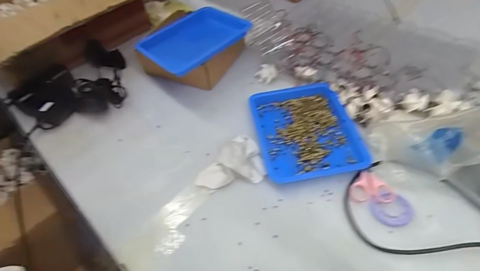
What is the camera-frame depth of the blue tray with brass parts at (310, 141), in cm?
57.1
